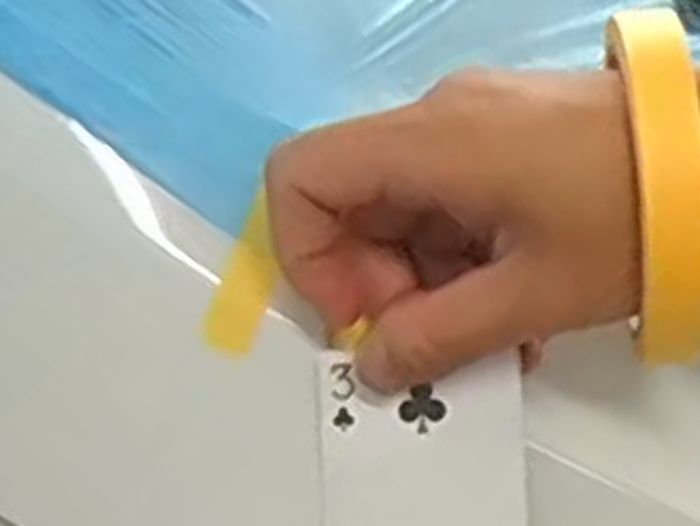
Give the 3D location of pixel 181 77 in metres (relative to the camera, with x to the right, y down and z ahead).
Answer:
(-0.050, -0.056, 0.396)

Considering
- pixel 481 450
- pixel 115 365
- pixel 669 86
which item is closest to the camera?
pixel 669 86

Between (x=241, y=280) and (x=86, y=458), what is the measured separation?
0.071 meters

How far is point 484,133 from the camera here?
1.052 feet

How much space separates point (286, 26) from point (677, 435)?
0.184 metres

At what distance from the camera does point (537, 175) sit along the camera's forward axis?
12.58 inches

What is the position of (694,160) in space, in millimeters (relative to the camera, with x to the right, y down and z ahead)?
(84, -25, 311)

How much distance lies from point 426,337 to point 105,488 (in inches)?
4.44

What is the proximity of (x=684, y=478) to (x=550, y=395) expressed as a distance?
0.046 metres

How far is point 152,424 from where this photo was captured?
0.398 m

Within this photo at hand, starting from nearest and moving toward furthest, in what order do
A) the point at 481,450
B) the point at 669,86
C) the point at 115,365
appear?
the point at 669,86 → the point at 481,450 → the point at 115,365

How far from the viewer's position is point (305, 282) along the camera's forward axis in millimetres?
352

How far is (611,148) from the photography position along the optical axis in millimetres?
317

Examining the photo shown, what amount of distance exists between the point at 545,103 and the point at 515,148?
14mm

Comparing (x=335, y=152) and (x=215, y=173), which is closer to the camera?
(x=335, y=152)

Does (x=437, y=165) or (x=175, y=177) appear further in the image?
(x=175, y=177)

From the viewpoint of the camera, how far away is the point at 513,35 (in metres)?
0.518

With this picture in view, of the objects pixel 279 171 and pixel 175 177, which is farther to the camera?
pixel 175 177

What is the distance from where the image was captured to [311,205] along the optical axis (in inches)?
13.38

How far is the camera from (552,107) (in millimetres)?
320

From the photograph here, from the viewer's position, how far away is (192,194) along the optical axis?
0.385 meters

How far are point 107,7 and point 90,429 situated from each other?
127 mm

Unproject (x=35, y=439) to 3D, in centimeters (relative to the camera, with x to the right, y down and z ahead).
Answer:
(-9.3, 5.3, 39.0)
